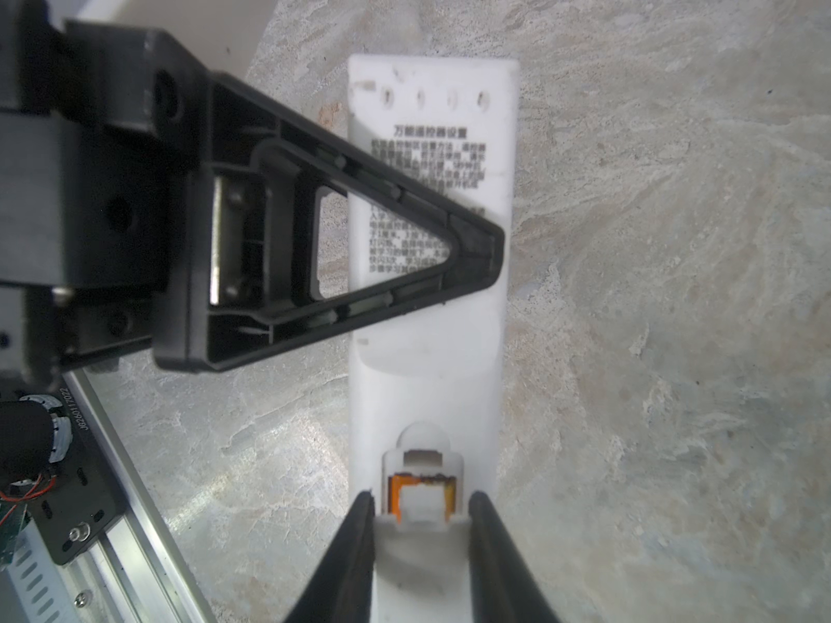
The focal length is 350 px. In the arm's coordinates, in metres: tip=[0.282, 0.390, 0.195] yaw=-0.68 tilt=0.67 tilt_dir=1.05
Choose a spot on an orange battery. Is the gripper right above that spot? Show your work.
Orange battery: at (392, 502)
Spot straight below the gripper: (421, 501)
Error right in the image ≈ -0.009 m
Error up in the image ≈ -0.001 m
Image right, in the arm's axes = (cos(yaw), sin(yaw)) = (cos(-0.68), sin(-0.68)) = (0.778, -0.629)
Image up, in the arm's axes = (-sin(yaw), cos(yaw)) = (0.629, 0.778)
Move = error right × image right + error up × image up = -0.009 × (0.778, -0.629) + (-0.001) × (0.629, 0.778) = (-0.008, 0.005) m
Goal = tip + move = (0.282, 0.390) + (-0.008, 0.005) = (0.274, 0.395) m
Length of the move = √((-0.008)² + 0.005²) = 0.009 m
Lined up (within 0.02 m)? 0.009 < 0.02, so yes
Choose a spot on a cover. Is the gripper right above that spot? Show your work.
Cover: at (420, 525)
Spot straight below the gripper: (421, 501)
Error right in the image ≈ 0.000 m
Error up in the image ≈ -0.006 m
Image right, in the arm's axes = (cos(yaw), sin(yaw)) = (cos(-0.68), sin(-0.68)) = (0.778, -0.629)
Image up, in the arm's axes = (-sin(yaw), cos(yaw)) = (0.629, 0.778)
Move = error right × image right + error up × image up = 0.000 × (0.778, -0.629) + (-0.006) × (0.629, 0.778) = (-0.004, -0.005) m
Goal = tip + move = (0.282, 0.390) + (-0.004, -0.005) = (0.278, 0.385) m
Length of the move = √((-0.004)² + (-0.005)²) = 0.006 m
Lined up (within 0.02 m)? 0.006 < 0.02, so yes
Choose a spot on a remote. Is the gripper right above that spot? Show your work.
Remote: at (431, 372)
Spot straight below the gripper: (421, 501)
Error right in the image ≈ 0.004 m
Error up in the image ≈ 0.034 m
Image right, in the arm's axes = (cos(yaw), sin(yaw)) = (cos(-0.68), sin(-0.68)) = (0.778, -0.629)
Image up, in the arm's axes = (-sin(yaw), cos(yaw)) = (0.629, 0.778)
Move = error right × image right + error up × image up = 0.004 × (0.778, -0.629) + 0.034 × (0.629, 0.778) = (0.024, 0.024) m
Goal = tip + move = (0.282, 0.390) + (0.024, 0.024) = (0.306, 0.414) m
Length of the move = √(0.024² + 0.024²) = 0.034 m
Lined up (within 0.02 m)? 0.034 ≥ 0.02, so no
